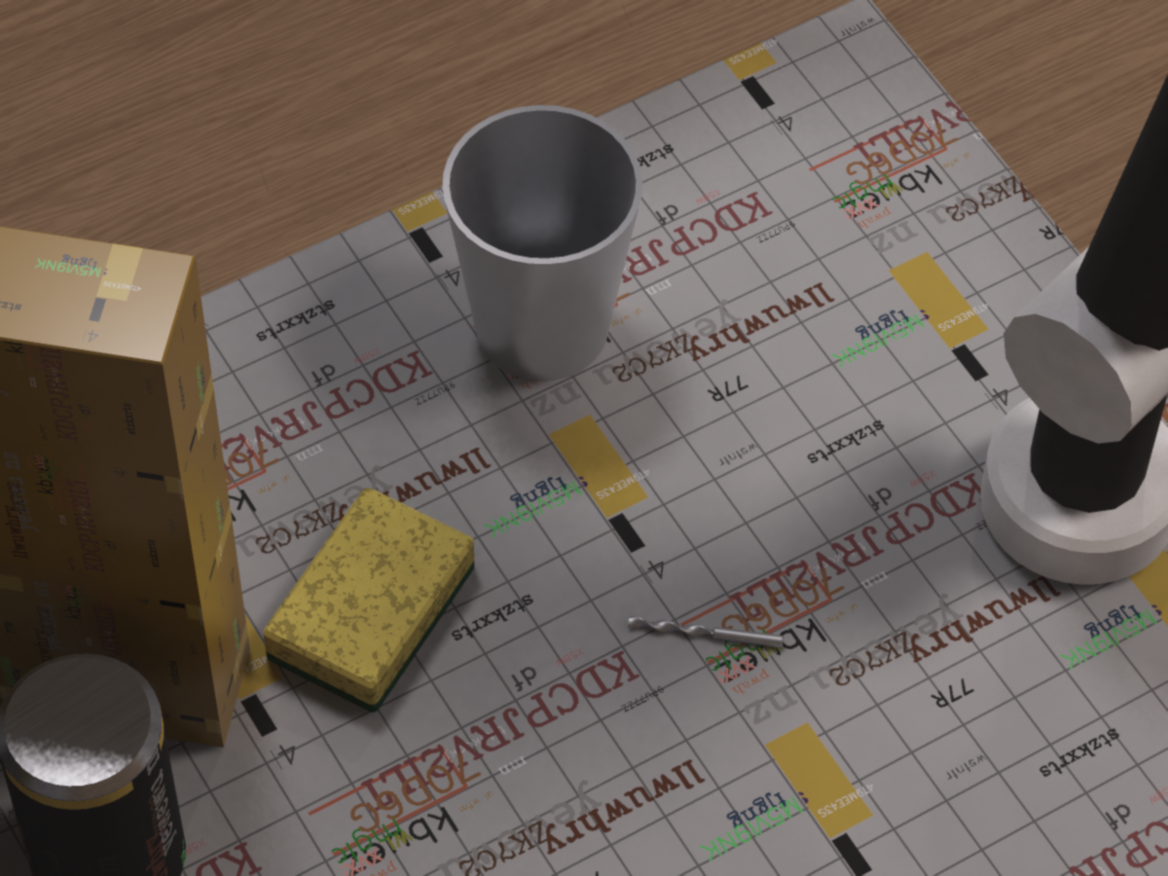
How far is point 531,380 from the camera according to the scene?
1604 millimetres

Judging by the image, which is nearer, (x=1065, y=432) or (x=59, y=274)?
(x=59, y=274)

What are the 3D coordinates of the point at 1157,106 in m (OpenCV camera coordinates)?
(0.219, -0.126, 1.312)

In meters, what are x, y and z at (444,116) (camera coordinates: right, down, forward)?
(-0.103, -0.237, 2.533)

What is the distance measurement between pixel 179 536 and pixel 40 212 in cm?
117.0

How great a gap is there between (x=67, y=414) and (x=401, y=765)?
27.7 cm

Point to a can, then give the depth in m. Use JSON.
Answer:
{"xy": [91, 771], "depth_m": 1.351}

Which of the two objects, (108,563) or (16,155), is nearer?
(108,563)

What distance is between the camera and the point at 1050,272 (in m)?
1.643

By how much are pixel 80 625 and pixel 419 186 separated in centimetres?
110.6

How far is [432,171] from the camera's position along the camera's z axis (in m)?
2.505

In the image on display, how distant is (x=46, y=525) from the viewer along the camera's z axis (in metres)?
1.362

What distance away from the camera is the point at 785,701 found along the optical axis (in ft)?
4.960

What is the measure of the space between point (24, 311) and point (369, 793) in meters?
0.319

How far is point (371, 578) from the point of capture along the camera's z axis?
1.515 meters

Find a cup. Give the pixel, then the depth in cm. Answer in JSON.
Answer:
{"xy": [542, 211], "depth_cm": 160.2}

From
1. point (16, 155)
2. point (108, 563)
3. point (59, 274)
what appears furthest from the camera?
point (16, 155)

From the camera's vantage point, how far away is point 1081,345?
1.413 meters

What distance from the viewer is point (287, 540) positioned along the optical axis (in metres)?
1.555
